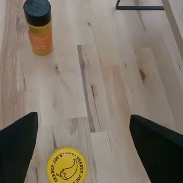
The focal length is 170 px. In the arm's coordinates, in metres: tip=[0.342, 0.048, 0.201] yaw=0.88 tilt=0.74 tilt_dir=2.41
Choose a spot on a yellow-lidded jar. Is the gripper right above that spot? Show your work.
Yellow-lidded jar: pixel (68, 166)
Spot straight below the gripper: (70, 144)
Offset right in the image: about -0.007 m
Offset up in the image: about -0.033 m
Image right, in the arm's axes = (cos(yaw), sin(yaw)) = (cos(0.88), sin(0.88)) = (0.637, 0.771)
Image up, in the arm's axes = (-sin(yaw), cos(yaw)) = (-0.771, 0.637)
Move = offset right * image right + offset up * image up = -0.007 * (0.637, 0.771) + (-0.033) * (-0.771, 0.637) = (0.021, -0.026) m
Target = tip + move = (0.342, 0.048) + (0.021, -0.026) = (0.363, 0.022) m
Distance to move = sqrt(0.021^2 + (-0.026)^2) = 0.033 m
Lined up (within 0.02 m)? 0.033 >= 0.02, so no
